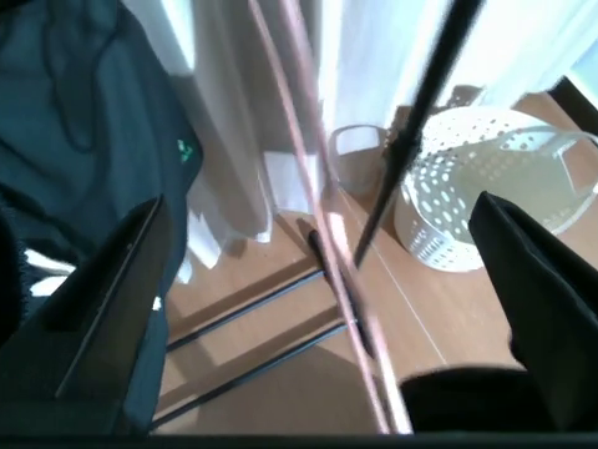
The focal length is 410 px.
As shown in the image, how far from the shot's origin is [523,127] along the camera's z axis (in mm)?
1028

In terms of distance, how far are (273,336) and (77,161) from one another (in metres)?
0.909

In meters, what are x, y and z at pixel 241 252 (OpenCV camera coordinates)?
(-0.175, 0.084, 1.219)

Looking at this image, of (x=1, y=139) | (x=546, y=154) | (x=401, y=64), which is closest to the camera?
(x=1, y=139)

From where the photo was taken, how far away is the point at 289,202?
3.850 feet

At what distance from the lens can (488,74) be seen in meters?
1.091

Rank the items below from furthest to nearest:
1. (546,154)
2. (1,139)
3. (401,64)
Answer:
(546,154) → (401,64) → (1,139)

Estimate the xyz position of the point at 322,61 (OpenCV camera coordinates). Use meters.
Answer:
(0.037, -0.266, 0.663)

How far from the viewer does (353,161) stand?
1144 millimetres

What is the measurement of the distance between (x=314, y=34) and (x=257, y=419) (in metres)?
0.925

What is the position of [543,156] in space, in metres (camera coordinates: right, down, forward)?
(0.620, -0.173, 1.028)

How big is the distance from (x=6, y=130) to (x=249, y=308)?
3.169 ft

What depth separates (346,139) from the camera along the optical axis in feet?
3.420

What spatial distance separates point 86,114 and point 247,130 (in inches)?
19.82

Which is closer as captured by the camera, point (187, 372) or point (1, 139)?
point (1, 139)

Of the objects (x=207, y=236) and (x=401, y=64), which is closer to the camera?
(x=401, y=64)

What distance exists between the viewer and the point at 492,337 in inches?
44.53

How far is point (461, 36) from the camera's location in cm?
28.2

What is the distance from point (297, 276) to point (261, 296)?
120 mm

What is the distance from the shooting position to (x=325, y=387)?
42.73 inches

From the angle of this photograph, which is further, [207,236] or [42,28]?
[207,236]

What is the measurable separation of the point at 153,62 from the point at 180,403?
3.039ft

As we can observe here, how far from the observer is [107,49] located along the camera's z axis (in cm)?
32.6
